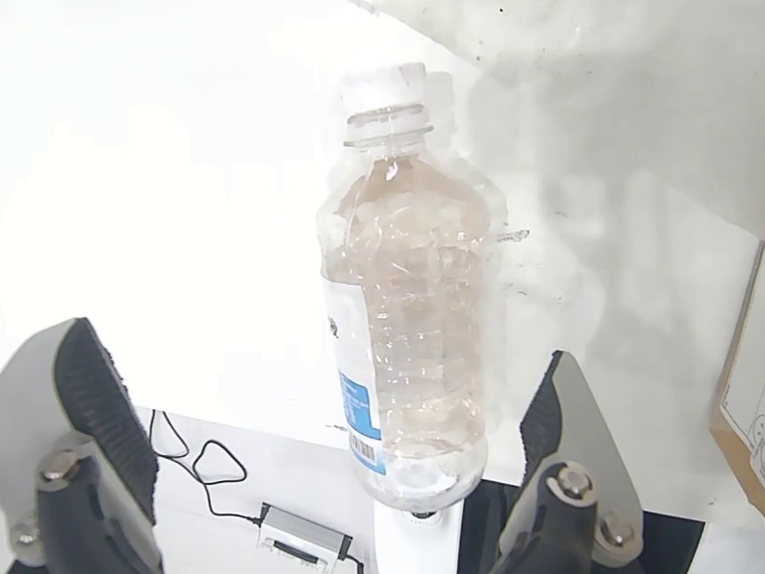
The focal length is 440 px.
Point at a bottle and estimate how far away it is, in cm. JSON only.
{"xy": [403, 232], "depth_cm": 15.3}
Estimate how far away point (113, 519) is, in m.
0.08
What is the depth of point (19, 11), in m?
0.21
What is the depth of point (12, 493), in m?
0.08
